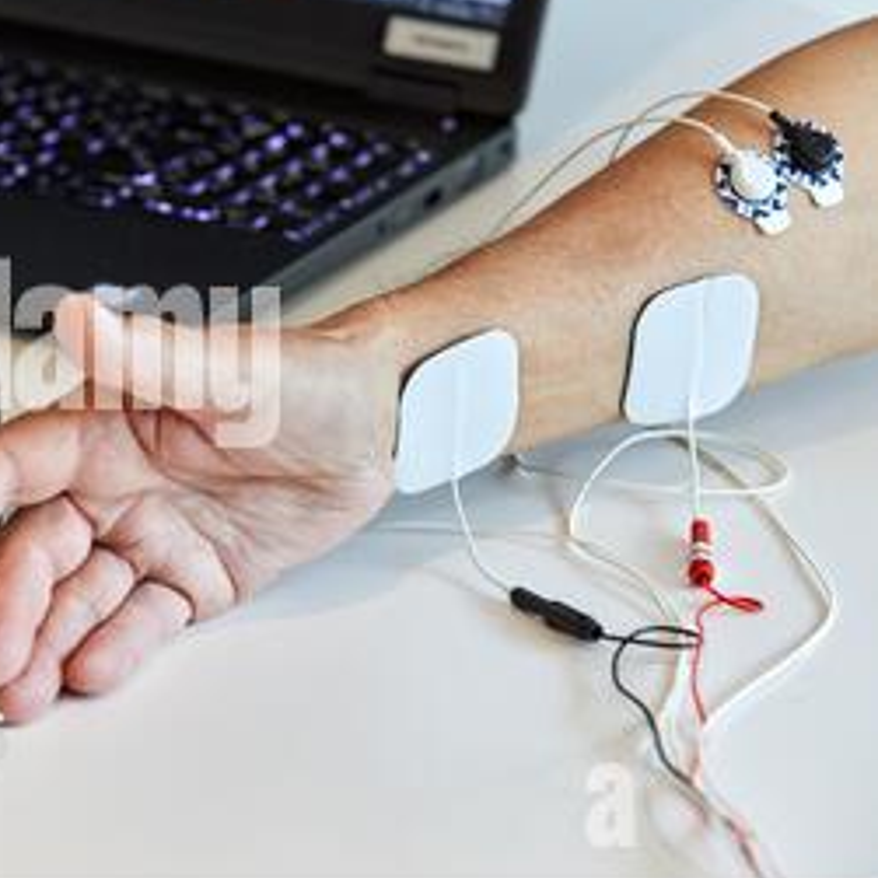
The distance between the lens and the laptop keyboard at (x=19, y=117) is 170.1 cm.
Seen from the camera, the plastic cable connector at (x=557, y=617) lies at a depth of 136.5 cm.
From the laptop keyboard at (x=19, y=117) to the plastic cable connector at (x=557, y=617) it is 43.0 cm.
